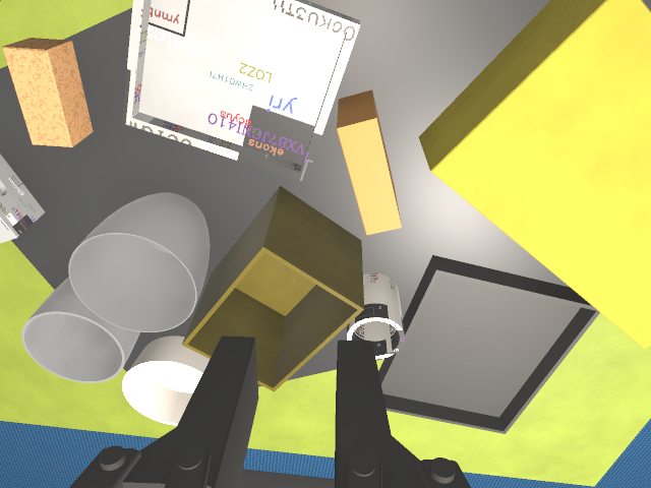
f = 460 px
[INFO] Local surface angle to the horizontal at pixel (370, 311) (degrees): 90°
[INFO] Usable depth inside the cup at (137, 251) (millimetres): 88 millimetres
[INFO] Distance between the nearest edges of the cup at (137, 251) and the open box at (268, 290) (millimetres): 9 millimetres
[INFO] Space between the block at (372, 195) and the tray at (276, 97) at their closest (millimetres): 4 millimetres
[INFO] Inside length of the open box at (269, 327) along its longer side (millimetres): 116 millimetres
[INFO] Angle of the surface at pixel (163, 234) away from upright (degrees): 1°
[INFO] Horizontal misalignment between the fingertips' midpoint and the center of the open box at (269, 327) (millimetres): 157 millimetres
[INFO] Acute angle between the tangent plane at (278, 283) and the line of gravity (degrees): 90°
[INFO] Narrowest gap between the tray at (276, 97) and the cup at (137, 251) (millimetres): 50 millimetres
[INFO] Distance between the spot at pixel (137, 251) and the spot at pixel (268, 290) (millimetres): 126 millimetres
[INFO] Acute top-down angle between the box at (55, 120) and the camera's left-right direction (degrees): 87°
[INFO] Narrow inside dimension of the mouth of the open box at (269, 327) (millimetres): 84 millimetres
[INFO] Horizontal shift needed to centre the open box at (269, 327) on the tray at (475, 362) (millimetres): 224 millimetres
